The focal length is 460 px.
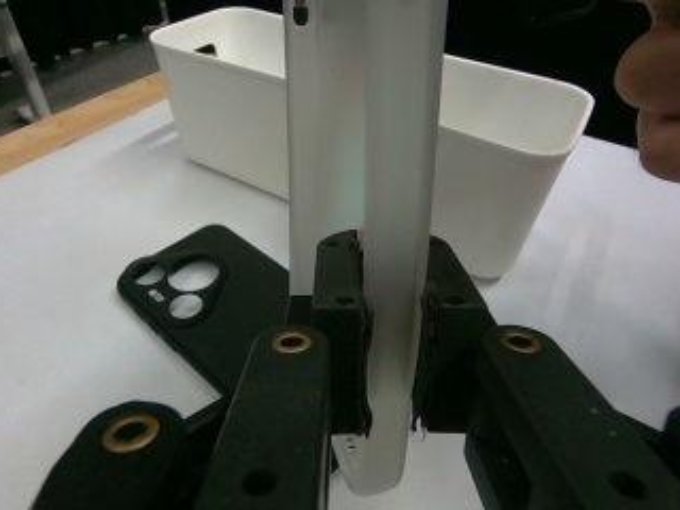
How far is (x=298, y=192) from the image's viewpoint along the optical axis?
0.143 meters

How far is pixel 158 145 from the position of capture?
15.15 inches

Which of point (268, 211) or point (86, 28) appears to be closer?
point (268, 211)

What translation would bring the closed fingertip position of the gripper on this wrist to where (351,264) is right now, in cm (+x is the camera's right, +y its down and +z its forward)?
(-0.6, -0.6, -1.9)

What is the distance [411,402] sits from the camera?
8.8 cm

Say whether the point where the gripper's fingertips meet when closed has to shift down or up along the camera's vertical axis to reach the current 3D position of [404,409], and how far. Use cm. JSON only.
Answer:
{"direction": "down", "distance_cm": 2.2}

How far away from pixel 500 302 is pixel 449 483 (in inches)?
4.51

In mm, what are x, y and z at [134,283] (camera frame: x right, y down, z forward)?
(-114, 16, 255)

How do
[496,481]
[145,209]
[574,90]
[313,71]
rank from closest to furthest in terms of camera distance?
[496,481]
[313,71]
[574,90]
[145,209]

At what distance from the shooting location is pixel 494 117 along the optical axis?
12.12 inches

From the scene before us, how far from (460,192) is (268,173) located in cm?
13.8

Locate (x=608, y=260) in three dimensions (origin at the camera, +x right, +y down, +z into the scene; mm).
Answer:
(179, 4, 308)

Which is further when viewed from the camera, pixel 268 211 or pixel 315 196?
pixel 268 211

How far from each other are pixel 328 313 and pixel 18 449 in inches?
7.80

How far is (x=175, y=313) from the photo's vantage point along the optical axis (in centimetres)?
24.6

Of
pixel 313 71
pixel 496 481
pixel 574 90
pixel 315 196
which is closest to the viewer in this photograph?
pixel 496 481

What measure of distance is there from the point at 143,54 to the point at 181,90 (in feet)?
7.128

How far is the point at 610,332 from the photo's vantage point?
26.3cm

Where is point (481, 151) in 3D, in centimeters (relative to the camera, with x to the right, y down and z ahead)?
(6.9, -5.1, 22.7)

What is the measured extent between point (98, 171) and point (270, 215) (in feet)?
0.479

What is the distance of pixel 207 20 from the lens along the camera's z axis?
34.9 centimetres

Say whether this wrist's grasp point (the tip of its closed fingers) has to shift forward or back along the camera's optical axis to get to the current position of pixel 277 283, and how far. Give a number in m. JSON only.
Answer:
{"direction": "forward", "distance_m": 0.150}

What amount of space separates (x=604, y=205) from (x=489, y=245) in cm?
15.3

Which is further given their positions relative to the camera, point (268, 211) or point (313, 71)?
point (268, 211)

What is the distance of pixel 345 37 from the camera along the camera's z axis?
3.98 inches

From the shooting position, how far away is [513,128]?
0.304 meters

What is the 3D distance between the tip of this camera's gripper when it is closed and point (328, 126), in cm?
4.3
